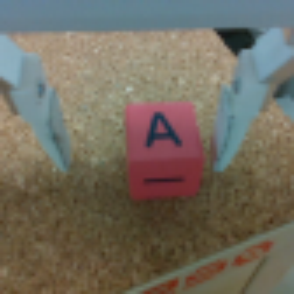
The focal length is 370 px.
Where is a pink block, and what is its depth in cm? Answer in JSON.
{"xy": [162, 152], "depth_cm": 17.4}
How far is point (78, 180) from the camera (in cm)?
18.8
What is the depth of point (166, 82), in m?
0.228
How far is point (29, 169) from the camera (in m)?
0.190
